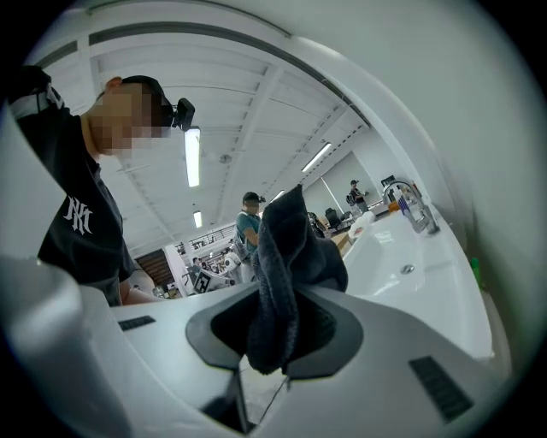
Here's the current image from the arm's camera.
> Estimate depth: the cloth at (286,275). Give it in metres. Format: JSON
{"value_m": 0.08}
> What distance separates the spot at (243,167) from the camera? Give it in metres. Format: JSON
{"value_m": 2.93}
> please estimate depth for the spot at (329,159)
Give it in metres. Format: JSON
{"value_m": 4.42}
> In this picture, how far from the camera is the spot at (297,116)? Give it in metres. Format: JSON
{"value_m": 2.16}
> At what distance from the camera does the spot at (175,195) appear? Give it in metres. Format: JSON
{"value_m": 2.52}
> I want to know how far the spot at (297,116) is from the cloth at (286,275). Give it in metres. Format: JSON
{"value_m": 2.98}
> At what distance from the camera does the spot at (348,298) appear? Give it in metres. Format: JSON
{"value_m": 0.07}
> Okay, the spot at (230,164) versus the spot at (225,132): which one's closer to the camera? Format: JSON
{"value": "spot at (225,132)"}
